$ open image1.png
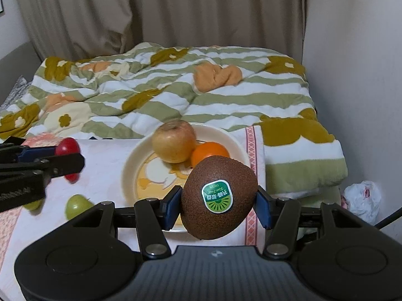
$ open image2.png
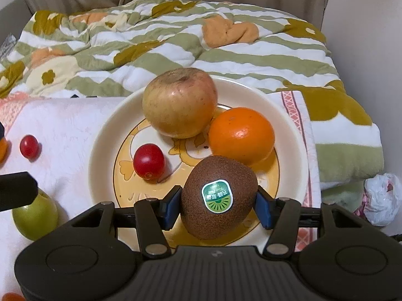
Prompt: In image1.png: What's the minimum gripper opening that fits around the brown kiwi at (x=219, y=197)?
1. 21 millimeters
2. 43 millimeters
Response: 2

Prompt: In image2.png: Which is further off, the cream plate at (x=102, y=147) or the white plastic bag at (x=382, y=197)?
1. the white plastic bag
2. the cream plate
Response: 1

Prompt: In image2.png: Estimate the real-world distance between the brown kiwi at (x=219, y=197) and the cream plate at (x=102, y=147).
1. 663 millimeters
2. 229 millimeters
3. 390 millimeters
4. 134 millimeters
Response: 4

